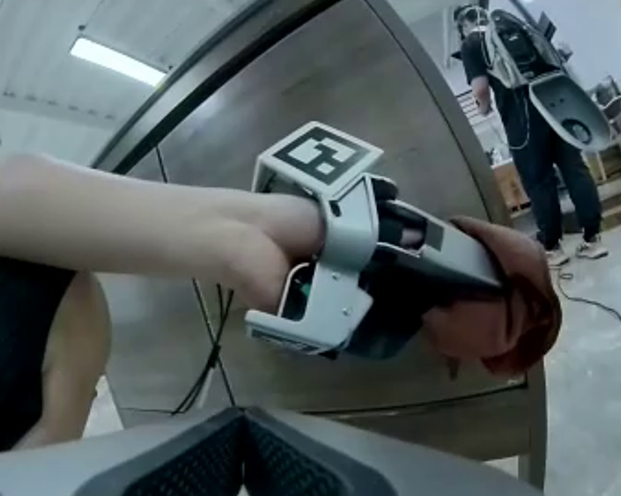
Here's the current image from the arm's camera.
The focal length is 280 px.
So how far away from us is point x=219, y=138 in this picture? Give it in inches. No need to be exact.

about 14in

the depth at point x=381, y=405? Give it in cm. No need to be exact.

about 29cm

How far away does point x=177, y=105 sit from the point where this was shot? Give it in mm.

about 383mm

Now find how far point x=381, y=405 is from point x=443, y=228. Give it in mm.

about 216mm

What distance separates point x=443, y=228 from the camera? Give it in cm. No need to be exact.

about 18cm

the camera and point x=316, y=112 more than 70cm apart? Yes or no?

no

